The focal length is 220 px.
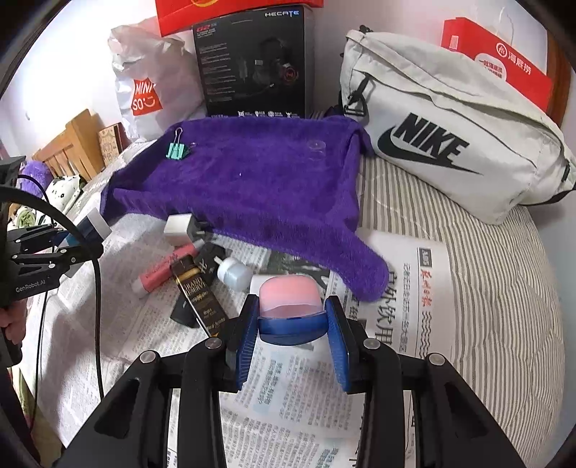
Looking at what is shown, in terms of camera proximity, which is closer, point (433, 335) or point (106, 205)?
point (433, 335)

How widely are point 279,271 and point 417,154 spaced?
222 millimetres

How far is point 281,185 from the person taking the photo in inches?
9.85

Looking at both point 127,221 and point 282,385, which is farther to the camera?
point 127,221

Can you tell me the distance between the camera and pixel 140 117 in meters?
0.324

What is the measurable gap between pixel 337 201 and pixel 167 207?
17.5 cm

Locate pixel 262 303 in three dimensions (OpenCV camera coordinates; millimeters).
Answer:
(-15, 30, 109)

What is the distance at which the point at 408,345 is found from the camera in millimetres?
142

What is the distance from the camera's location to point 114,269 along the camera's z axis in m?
0.195

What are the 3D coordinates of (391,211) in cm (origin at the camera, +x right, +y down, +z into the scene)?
(11.1, -3.8, 23.1)

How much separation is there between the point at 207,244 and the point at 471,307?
10.32 inches

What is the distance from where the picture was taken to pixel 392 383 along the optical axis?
54 millimetres

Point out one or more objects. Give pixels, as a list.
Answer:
- striped bed sheet [486, 288]
- wooden headboard [68, 144]

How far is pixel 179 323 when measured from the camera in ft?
0.522

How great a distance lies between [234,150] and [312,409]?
333 millimetres

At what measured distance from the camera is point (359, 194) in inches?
9.76

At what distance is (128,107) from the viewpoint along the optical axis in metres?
0.309

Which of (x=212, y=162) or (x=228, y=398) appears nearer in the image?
(x=228, y=398)
